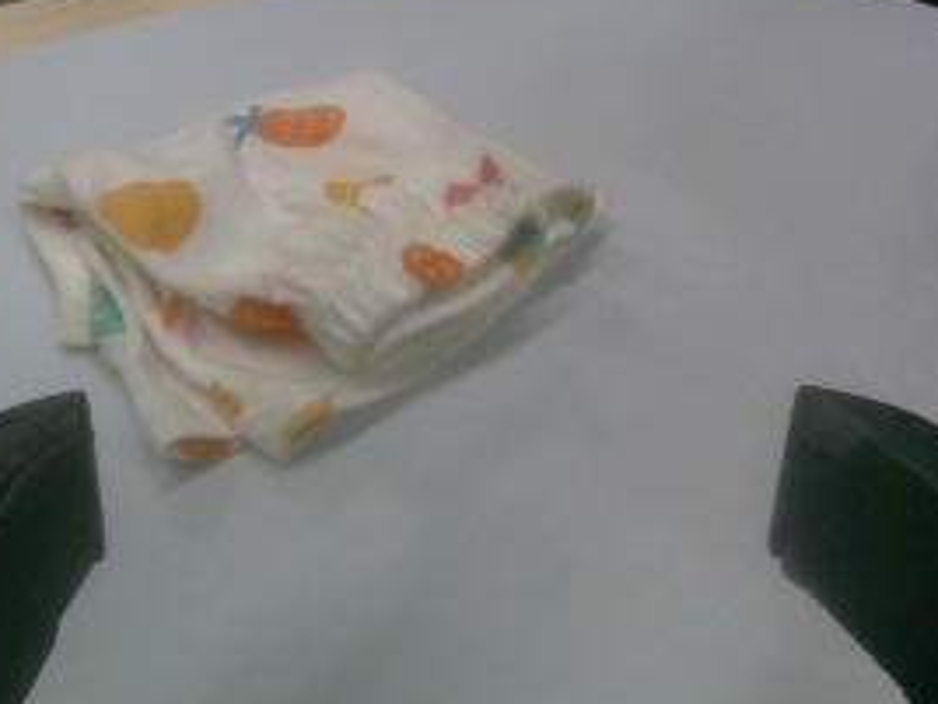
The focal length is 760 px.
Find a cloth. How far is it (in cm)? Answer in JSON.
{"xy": [292, 250], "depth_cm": 21.2}
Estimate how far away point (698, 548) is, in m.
0.182
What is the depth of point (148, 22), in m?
0.360
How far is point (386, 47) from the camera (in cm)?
35.6
